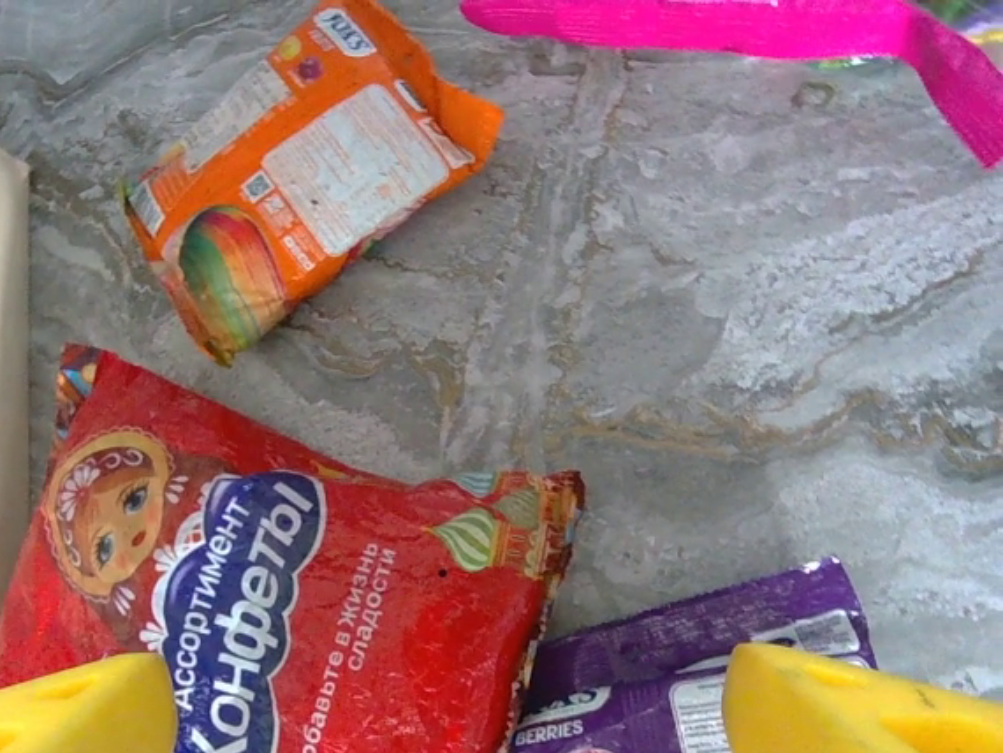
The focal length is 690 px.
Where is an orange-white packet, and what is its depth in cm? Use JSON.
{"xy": [300, 168], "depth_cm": 29.1}
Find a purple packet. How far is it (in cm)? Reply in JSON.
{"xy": [704, 720], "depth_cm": 20.5}
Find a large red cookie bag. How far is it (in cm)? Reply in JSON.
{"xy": [282, 651], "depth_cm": 23.1}
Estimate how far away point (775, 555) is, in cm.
23.5
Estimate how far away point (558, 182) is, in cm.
28.7
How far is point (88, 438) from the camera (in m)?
0.286
